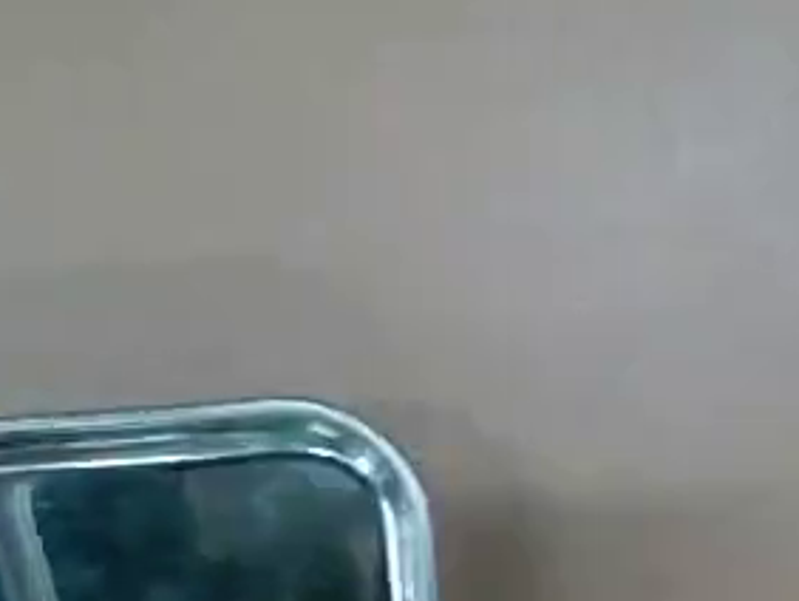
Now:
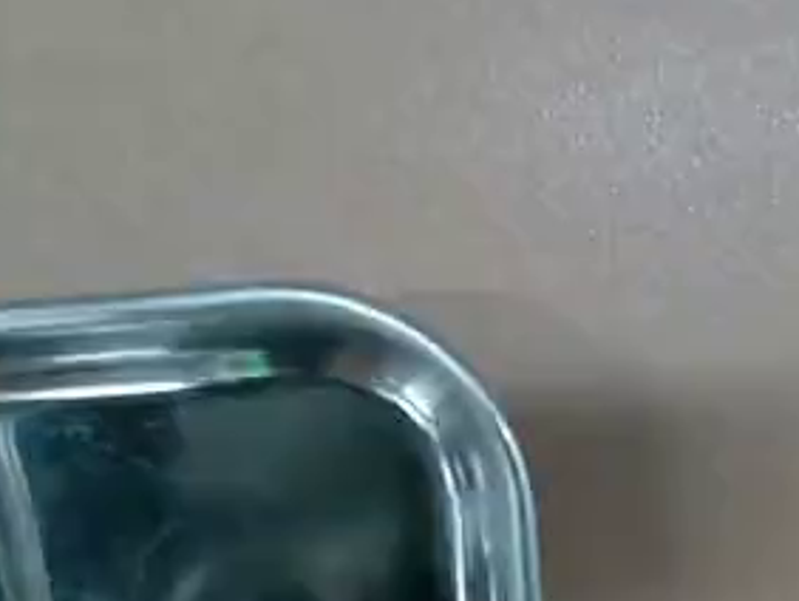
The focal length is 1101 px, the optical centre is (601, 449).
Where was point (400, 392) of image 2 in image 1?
[354, 459]
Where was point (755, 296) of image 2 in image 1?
[572, 400]
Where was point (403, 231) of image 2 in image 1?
[354, 361]
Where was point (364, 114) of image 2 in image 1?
[330, 290]
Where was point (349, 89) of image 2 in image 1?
[321, 275]
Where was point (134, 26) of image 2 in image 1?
[191, 238]
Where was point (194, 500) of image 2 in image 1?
[223, 525]
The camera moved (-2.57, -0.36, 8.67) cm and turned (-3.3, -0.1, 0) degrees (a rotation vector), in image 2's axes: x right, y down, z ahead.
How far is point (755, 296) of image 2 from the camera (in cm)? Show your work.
Match in image 1: (572, 400)
Lens distortion: small
Without the rotation = (572, 400) rotated by (3.3, 0.1, 0) degrees = (574, 336)
Parallax in x = 574 − 755 = -181 px
Pixels from centre = 574 − 601 = -27 px
Depth = (focal length × move right − pixels from centre × move ahead) ÷ parallax = (1101 × (-2.57) − (-27) × 8.67) ÷ (-181) = (-2829.57 − (-234.09)) ÷ (-181) = -2595.48 ÷ (-181) = 14.3 cm
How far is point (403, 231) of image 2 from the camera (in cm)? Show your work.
Match in image 1: (354, 361)
Lens distortion: small
Without the rotation = (354, 361) rotated by (3.3, 0.1, 0) degrees = (354, 297)
Parallax in y = 297 − 231 = 66 px
Pixels from centre = 297 − 449 = -152 px
Depth = (focal length × move down − pixels from centre × move ahead) ÷ parallax = (1101 × (-0.36) − (-152) × 8.67) ÷ 66 = (-396.36 − (-1317.84)) ÷ 66 = 921.48 ÷ 66 = 14.0 cm
